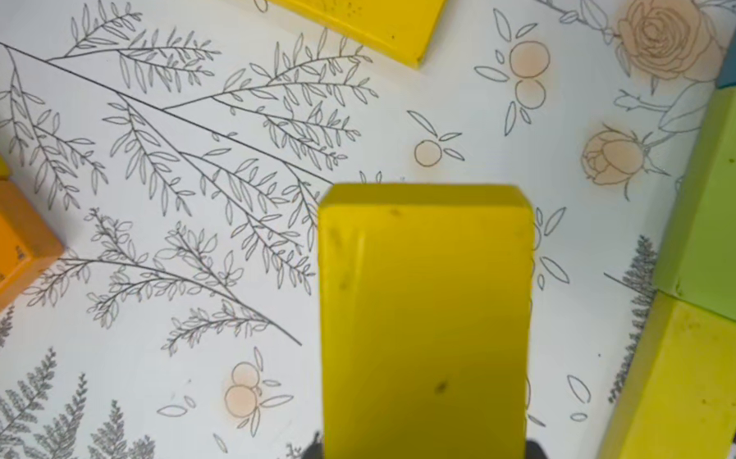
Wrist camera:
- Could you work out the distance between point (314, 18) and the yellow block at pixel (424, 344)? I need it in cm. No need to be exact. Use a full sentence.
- distance from point (314, 18) to the yellow block at pixel (424, 344) is roughly 11cm
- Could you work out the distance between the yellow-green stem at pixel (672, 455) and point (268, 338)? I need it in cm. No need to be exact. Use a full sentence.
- distance from the yellow-green stem at pixel (672, 455) to point (268, 338) is roughly 12cm
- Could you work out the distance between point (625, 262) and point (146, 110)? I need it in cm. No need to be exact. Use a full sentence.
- distance from point (625, 262) to point (146, 110) is roughly 16cm
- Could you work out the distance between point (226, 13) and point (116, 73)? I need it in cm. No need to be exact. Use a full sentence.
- distance from point (226, 13) to point (116, 73) is roughly 4cm
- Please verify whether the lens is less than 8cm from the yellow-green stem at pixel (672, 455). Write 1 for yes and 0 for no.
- 0
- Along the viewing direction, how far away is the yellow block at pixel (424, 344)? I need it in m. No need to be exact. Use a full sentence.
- The yellow block at pixel (424, 344) appears at a camera distance of 0.08m.
